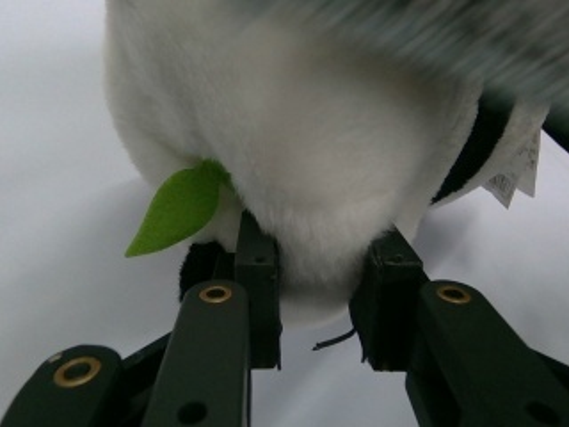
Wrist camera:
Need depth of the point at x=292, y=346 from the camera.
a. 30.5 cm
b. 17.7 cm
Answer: b
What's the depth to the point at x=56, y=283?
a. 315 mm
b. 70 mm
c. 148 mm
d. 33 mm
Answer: c
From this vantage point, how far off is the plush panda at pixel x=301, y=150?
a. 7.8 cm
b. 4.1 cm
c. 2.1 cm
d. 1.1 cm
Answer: a
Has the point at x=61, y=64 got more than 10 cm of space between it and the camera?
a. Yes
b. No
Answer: a
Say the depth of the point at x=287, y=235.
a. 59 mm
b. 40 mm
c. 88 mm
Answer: c
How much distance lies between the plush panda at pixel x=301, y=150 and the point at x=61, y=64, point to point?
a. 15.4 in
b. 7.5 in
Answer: b
